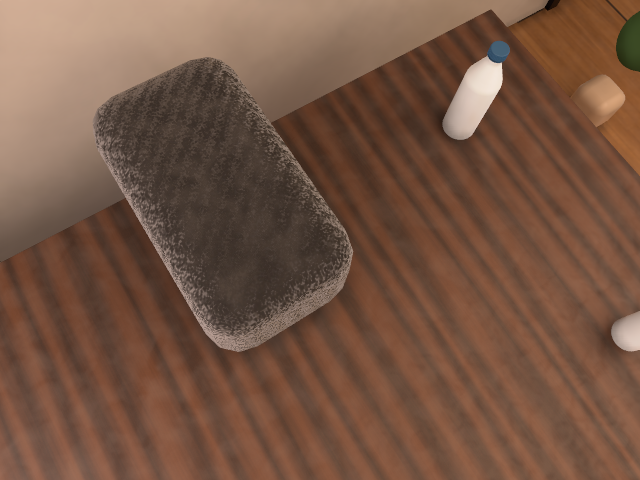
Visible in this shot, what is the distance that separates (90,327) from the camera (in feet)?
3.205

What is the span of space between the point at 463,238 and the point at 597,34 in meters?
1.612

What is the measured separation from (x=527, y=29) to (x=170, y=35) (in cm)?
154.1

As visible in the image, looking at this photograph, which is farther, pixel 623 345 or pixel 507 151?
pixel 507 151

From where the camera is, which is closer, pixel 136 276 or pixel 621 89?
pixel 136 276

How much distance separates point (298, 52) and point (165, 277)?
2.647 feet

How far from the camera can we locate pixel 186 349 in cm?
97.5

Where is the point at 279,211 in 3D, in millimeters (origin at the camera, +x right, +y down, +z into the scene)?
(-59, -41, 835)

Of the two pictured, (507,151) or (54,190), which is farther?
(54,190)

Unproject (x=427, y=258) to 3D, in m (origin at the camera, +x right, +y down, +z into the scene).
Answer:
(0.198, 0.034, 1.060)

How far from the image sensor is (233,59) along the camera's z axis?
141.0 centimetres

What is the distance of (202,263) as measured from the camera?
2.639 feet

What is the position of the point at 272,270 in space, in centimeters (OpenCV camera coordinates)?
(-6.6, 4.3, 80.5)

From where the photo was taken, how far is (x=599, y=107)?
1934 millimetres

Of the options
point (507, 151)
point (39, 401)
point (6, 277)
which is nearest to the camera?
point (39, 401)

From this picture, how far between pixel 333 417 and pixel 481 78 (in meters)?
0.624

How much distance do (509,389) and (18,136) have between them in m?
1.093

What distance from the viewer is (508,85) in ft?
3.956

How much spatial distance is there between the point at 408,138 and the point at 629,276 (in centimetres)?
48.8

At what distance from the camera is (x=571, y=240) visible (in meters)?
1.092

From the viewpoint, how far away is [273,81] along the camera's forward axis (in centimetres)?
159.5

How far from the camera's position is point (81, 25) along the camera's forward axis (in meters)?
1.066

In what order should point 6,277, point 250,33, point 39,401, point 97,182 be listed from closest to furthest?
point 39,401
point 6,277
point 250,33
point 97,182
